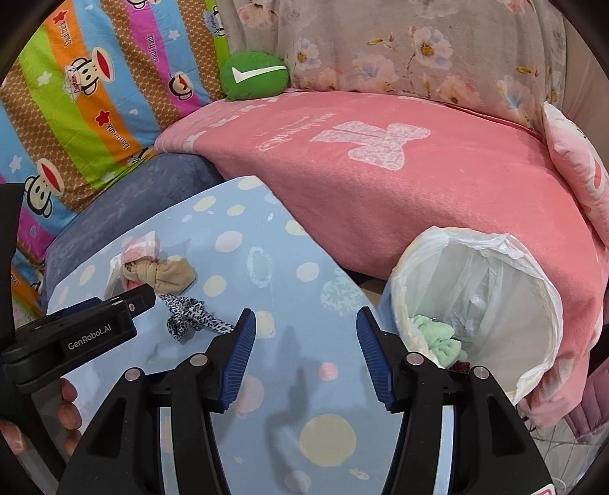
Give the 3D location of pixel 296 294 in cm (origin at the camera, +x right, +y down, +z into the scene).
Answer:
(-1.1, 4.5, 27.7)

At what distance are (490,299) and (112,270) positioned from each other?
584mm

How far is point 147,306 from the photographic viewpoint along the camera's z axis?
14.3 centimetres

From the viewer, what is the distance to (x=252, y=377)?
0.706ft

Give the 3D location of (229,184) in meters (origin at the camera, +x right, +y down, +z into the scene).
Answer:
(-0.170, -0.159, 0.487)

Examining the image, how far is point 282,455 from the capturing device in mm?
158

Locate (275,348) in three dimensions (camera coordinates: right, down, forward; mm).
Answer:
(-32, 97, 235)

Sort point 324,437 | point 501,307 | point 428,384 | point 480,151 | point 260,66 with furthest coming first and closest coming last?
point 260,66
point 480,151
point 501,307
point 324,437
point 428,384

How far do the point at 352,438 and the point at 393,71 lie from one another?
1076 mm

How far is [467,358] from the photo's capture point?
0.348 meters

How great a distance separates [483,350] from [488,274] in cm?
14.7

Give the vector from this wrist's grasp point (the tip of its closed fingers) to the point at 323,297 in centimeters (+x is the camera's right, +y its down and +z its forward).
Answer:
(1.9, 1.1, 14.1)

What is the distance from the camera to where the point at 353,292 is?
271 mm

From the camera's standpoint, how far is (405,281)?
246mm

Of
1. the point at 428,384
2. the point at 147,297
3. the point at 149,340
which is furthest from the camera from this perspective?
the point at 149,340

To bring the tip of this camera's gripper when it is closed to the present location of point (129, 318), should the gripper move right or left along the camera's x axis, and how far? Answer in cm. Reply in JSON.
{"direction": "left", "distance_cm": 10.7}

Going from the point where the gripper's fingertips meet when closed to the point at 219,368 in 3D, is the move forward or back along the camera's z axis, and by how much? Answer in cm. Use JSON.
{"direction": "back", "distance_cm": 5.4}

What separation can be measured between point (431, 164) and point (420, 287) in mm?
226

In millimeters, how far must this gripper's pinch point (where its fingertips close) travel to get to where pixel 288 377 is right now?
120

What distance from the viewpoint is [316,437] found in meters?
0.169

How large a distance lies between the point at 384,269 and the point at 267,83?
1.060 meters

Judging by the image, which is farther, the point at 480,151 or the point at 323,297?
the point at 480,151

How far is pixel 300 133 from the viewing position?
517 mm

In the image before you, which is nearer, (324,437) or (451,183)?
(324,437)

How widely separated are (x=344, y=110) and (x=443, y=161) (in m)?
0.393

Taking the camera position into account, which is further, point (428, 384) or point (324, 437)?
point (324, 437)

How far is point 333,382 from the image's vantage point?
20.4 cm
